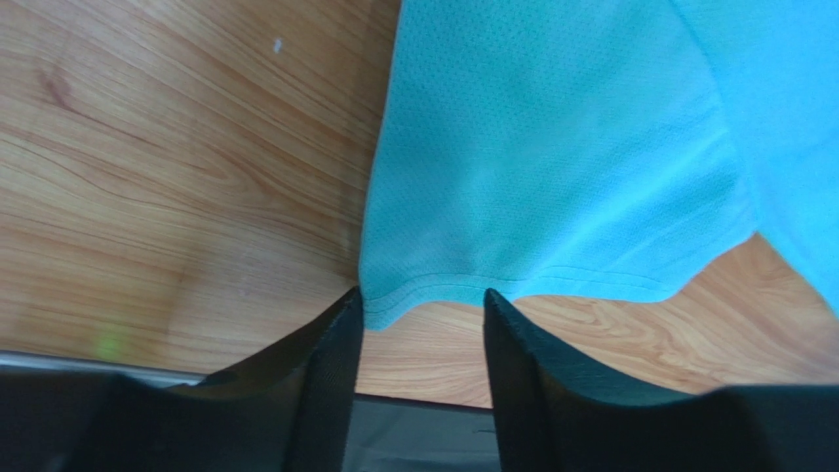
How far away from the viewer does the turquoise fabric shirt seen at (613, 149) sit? 14.3 cm
